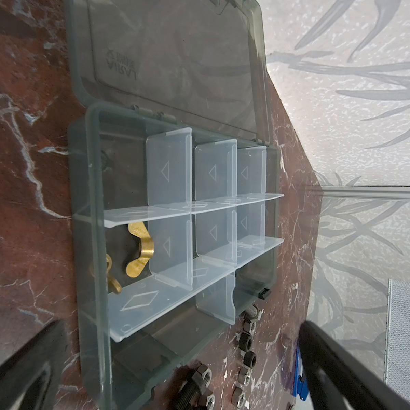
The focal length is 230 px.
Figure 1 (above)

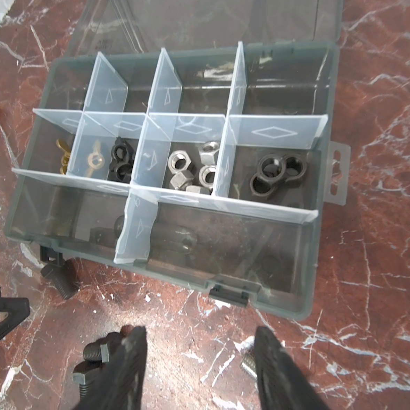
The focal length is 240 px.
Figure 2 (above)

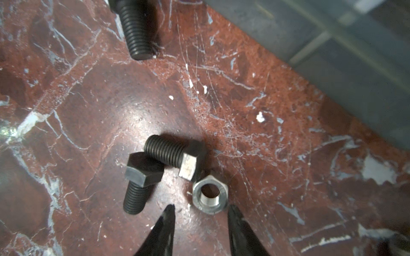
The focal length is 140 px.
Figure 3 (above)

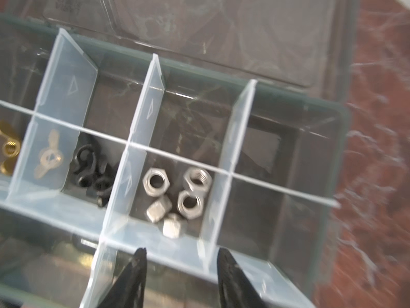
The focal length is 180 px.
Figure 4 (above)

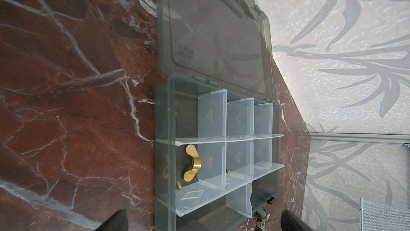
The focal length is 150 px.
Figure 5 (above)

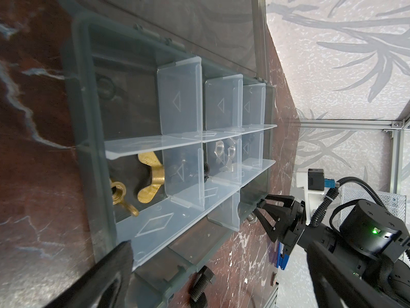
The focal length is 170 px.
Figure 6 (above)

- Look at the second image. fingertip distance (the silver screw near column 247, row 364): 14.2 cm
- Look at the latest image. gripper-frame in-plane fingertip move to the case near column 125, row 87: Left: 8.0 cm, up: 6.9 cm
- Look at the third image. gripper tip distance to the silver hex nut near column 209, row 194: 1.7 cm
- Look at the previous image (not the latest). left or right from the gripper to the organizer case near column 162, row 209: Left
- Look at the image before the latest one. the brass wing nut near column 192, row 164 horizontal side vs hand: Left
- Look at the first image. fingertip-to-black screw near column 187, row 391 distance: 23.6 cm
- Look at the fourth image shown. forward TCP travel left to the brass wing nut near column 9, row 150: 9.9 cm
